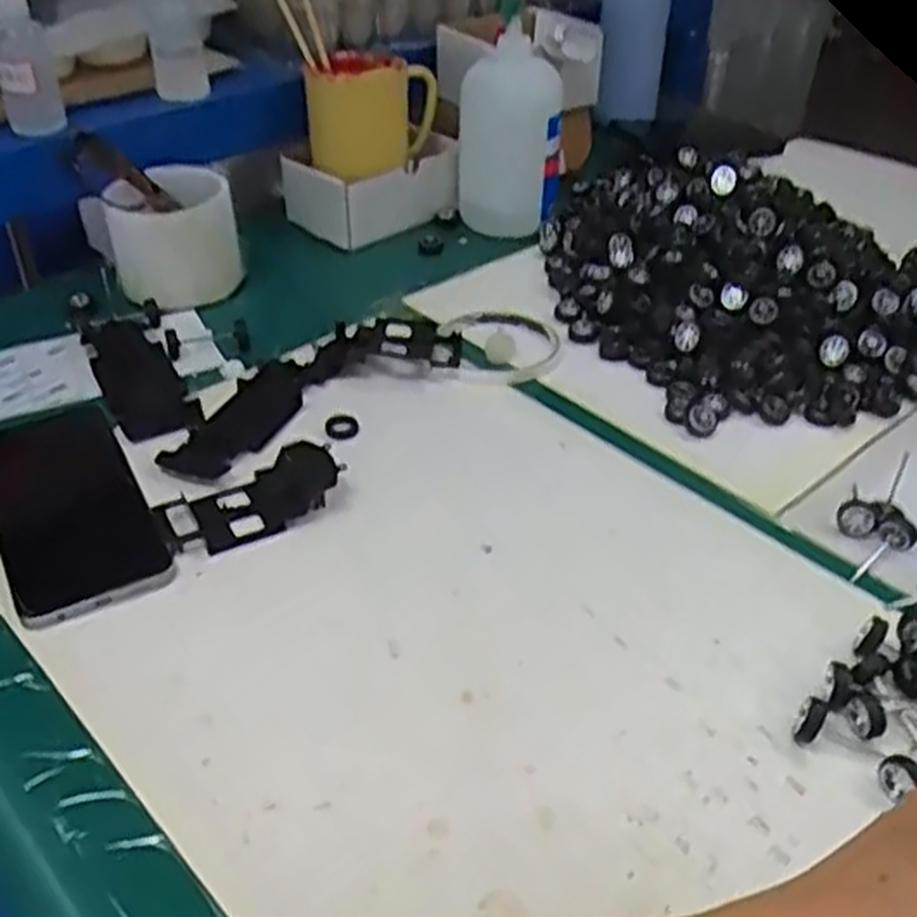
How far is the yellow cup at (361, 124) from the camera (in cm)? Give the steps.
Endpoints: (306, 105), (436, 105)
Actual span ≈ 10.5 cm
Span in the image = 436 - 306 = 130 px
Focal length ≈ 980 px
Distance from the camera = focal length · actual span / span in the image = 980 · 10.5 / 130 = 79.2 cm
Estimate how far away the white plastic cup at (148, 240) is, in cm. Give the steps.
Endpoints: (88, 237), (239, 237)
Actual span ≈ 10.7 cm
Span in the image = 239 - 88 = 151 px
Distance from the camera = focal length · actual span / span in the image = 980 · 10.7 / 151 = 69.4 cm
